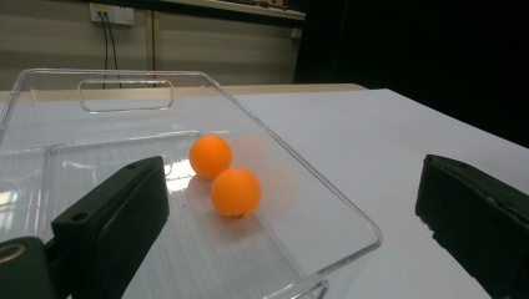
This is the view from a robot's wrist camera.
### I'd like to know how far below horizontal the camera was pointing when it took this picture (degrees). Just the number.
31

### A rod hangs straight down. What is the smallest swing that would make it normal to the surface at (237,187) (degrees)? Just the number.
34

